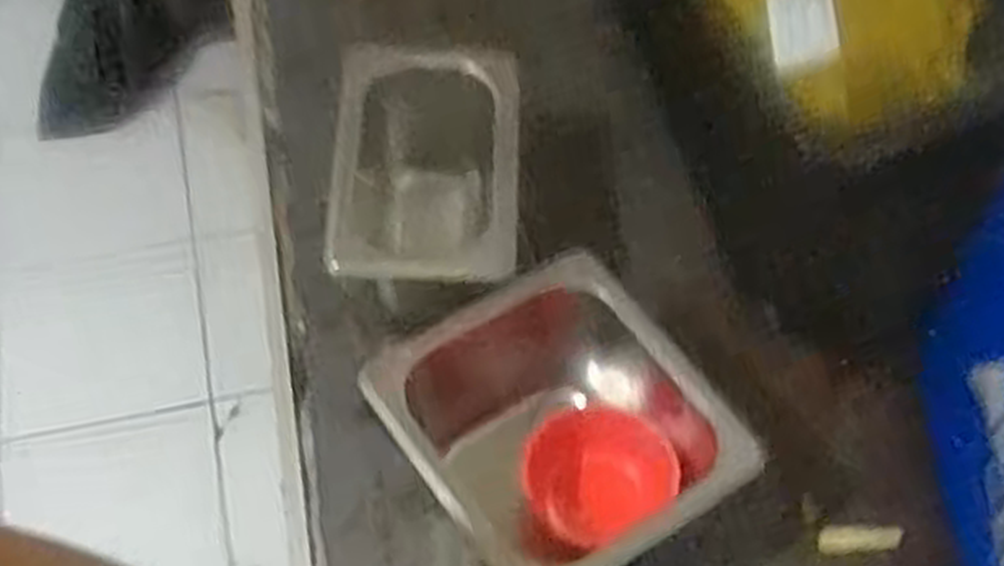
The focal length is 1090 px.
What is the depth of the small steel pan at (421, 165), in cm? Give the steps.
Edge pixels: (424, 47), (424, 284)
Physical span ≈ 15.3 cm
Span in the image = 284 - 47 = 237 px
Distance from the camera = focal length · physical span / span in the image = 1090 · 15.3 / 237 = 70.4 cm
